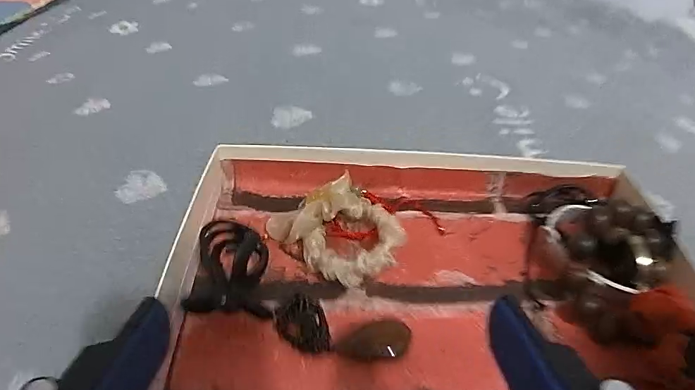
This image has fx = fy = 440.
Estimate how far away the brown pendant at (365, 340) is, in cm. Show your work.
True size ~ 4.0 cm
Edges: (333, 344), (412, 336)
Size in pixels = sqrt((412 - 333)**2 + (344 - 336)**2) = 79 px
Depth = focal length * true size / size in pixels = 440 * 4.0 / 79 = 22.3 cm
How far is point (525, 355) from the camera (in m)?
0.087
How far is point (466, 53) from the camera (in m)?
0.586
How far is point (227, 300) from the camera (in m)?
0.214
